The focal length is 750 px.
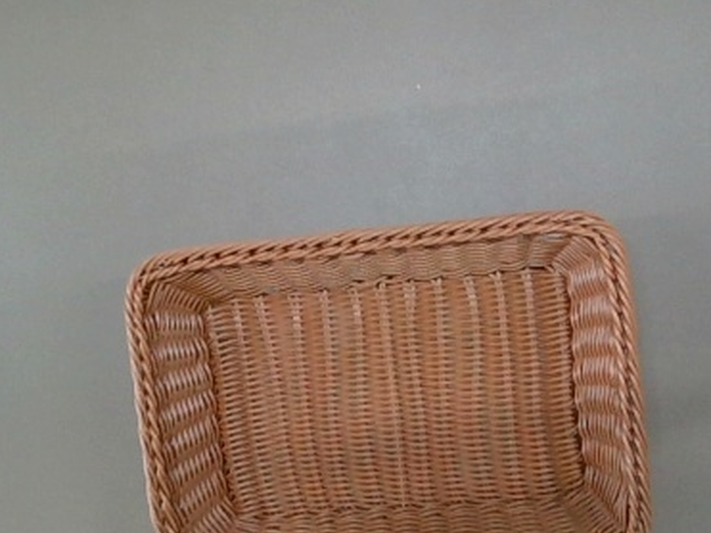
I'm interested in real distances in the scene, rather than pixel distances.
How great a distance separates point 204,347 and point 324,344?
0.090 metres

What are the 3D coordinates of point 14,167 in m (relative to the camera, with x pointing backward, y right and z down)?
(-0.595, -0.260, -0.075)

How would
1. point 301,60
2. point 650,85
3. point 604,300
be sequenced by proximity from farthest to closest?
point 301,60 → point 650,85 → point 604,300

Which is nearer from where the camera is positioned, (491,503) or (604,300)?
(604,300)

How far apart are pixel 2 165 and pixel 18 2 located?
123 mm

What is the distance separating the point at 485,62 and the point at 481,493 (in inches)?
12.43

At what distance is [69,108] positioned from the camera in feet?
1.922

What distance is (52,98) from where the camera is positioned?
58.8 cm

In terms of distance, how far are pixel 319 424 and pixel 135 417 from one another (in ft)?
0.480

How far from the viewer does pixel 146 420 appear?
0.506 m

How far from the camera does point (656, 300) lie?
523mm

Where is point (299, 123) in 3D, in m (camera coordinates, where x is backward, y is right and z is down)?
(-0.559, -0.040, -0.105)

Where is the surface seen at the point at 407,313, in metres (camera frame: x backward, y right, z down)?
(-0.542, 0.038, 0.035)

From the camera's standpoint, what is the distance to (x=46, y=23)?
23.07 inches

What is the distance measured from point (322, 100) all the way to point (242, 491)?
301mm

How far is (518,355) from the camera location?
53.1 centimetres

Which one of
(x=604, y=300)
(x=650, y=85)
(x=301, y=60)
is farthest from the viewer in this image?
(x=301, y=60)

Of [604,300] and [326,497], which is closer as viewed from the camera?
[604,300]

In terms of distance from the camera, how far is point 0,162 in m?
0.596

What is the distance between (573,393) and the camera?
52.8 cm

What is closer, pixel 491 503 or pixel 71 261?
pixel 491 503

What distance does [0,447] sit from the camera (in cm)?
60.6

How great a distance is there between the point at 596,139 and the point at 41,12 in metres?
0.425
